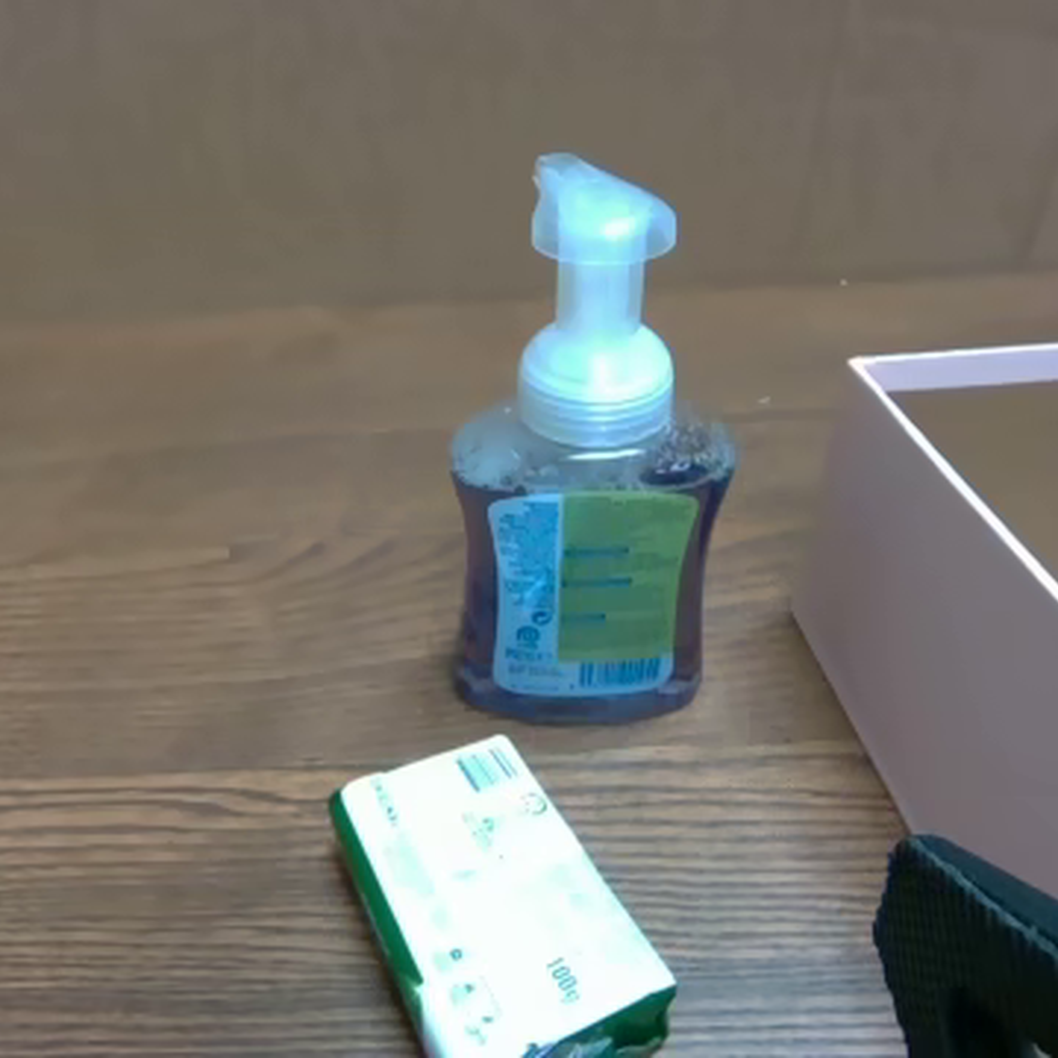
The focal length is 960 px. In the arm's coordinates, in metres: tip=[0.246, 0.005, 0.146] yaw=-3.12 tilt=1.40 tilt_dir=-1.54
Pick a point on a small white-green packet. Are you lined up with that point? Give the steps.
Small white-green packet: at (530, 974)
Spot straight below the gripper: below the picture
Error right in the picture ≈ 0.021 m
Error up in the picture ≈ 0.060 m
Picture right, in the arm's axes = (cos(yaw), sin(yaw)) = (cos(-3.12), sin(-3.12)) = (-1.000, -0.022)
Picture up, in the arm's axes = (-sin(yaw), cos(yaw)) = (0.022, -1.000)
Move = error right · picture right + error up · picture up = 0.021 · (-1.000, -0.022) + 0.060 · (0.022, -1.000) = (-0.020, -0.060) m
New position = tip + move = (0.246, 0.005) + (-0.020, -0.060) = (0.226, -0.055) m
Distance to move = √((-0.020)² + (-0.060)²) = 0.063 m
Lined up (within 0.02 m)? 0.063 ≥ 0.02, so no
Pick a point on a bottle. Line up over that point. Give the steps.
Bottle: at (589, 465)
Spot straight below the gripper: below the picture
Error right in the picture ≈ 0.043 m
Error up in the picture ≈ 0.158 m
Picture right, in the arm's axes = (cos(yaw), sin(yaw)) = (cos(-3.12), sin(-3.12)) = (-1.000, -0.022)
Picture up, in the arm's axes = (-sin(yaw), cos(yaw)) = (0.022, -1.000)
Move = error right · picture right + error up · picture up = 0.043 · (-1.000, -0.022) + 0.158 · (0.022, -1.000) = (-0.040, -0.159) m
New position = tip + move = (0.246, 0.005) + (-0.040, -0.159) = (0.206, -0.154) m
Distance to move = √((-0.040)² + (-0.159)²) = 0.164 m
Lined up before the move (within 0.02 m)? 0.164 ≥ 0.02, so no
